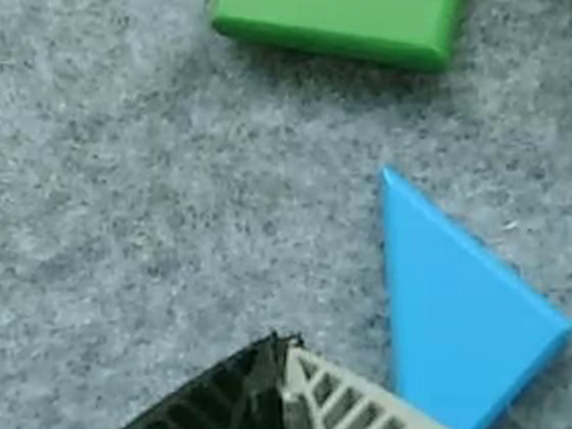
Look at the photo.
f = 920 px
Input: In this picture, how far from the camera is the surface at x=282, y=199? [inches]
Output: around 5.6 in
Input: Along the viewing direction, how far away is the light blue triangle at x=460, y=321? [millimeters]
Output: around 125 mm
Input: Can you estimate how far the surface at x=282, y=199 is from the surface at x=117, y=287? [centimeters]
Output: around 3.0 cm
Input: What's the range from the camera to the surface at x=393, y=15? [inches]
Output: around 5.1 in
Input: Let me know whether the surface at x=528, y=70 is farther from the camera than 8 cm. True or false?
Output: true
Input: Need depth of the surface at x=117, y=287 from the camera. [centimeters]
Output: around 14.5 cm
